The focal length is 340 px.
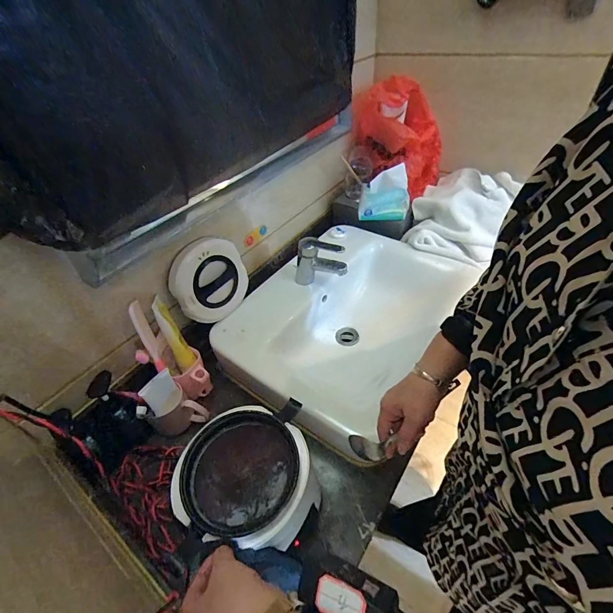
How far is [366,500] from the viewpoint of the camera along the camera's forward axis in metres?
0.57

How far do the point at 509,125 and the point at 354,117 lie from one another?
40.1 centimetres

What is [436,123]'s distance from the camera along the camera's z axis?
939 mm

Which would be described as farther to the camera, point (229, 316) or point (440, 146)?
point (440, 146)

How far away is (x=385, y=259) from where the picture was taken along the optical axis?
883 millimetres

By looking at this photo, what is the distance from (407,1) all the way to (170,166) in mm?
742

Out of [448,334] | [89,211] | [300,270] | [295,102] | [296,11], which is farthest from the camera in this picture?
[300,270]

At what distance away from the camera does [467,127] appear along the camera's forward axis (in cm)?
91.6

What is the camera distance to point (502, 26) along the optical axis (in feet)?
2.43

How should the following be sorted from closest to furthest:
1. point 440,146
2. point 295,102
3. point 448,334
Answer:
point 448,334 → point 295,102 → point 440,146

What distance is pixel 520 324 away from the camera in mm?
225

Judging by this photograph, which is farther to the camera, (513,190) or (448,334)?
(513,190)

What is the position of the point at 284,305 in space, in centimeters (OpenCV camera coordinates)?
(-5.0, -0.3, 78.0)

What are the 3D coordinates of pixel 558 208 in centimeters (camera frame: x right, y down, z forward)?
(16.1, -6.3, 21.5)

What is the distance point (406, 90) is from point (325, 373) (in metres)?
0.76

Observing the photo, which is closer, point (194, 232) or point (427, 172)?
point (194, 232)

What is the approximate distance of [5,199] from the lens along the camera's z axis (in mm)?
406

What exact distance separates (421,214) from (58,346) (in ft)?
2.87

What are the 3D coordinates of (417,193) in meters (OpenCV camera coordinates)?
(0.339, -0.345, 1.028)

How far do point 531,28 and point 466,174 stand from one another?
1.007 ft

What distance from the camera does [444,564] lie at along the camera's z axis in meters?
0.48

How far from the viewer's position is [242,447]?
46.3 centimetres

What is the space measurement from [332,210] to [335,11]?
45.4 cm
